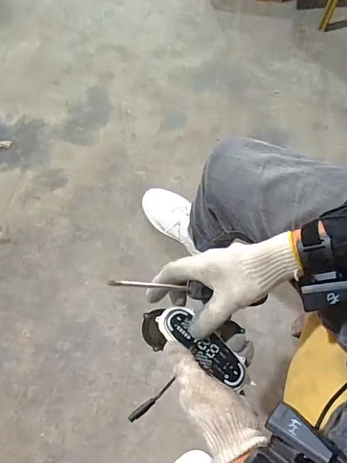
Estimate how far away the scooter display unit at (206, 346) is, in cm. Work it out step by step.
Edges: (162, 311), (244, 384)
Actual span ≈ 13.4 cm
Span in the image = √((244 − 162)² + (384 − 311)²) = 110 px
Focal length ≈ 390 px
Distance = focal length × actual span / span in the image = 390 × 13.4 / 110 = 47.5 cm
